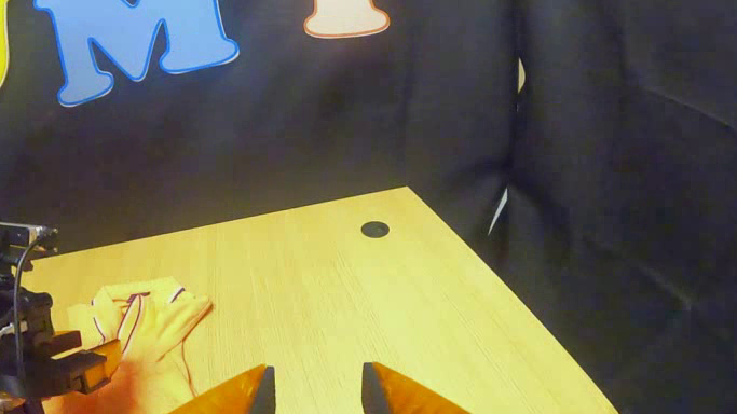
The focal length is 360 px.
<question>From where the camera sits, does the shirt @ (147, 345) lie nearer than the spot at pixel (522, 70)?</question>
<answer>yes</answer>
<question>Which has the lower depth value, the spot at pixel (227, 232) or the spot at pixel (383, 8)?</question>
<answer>The spot at pixel (383, 8) sits closer.</answer>
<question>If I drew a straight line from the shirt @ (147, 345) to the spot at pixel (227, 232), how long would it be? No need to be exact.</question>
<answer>Roughly 338 millimeters in a straight line.</answer>
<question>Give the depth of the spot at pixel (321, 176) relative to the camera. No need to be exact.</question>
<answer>Looks like 735 millimeters.</answer>
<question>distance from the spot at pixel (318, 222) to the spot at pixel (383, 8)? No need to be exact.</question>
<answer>My estimate is 512 millimeters.</answer>
